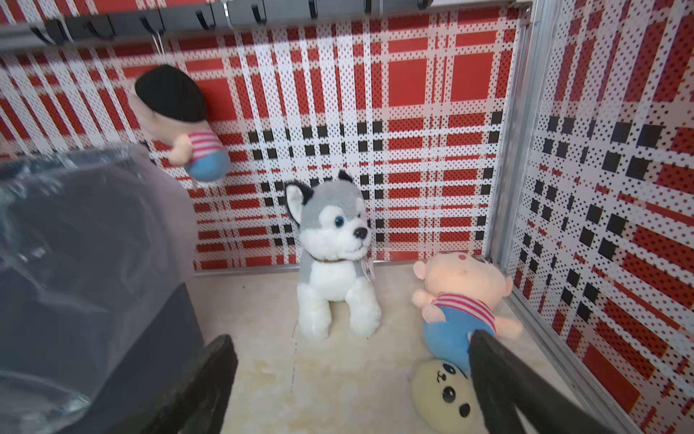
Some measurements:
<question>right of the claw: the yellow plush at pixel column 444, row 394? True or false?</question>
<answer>true</answer>
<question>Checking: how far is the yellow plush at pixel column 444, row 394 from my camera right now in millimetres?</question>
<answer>264 millimeters</answer>
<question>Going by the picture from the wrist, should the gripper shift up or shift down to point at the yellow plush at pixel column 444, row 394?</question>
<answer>down</answer>
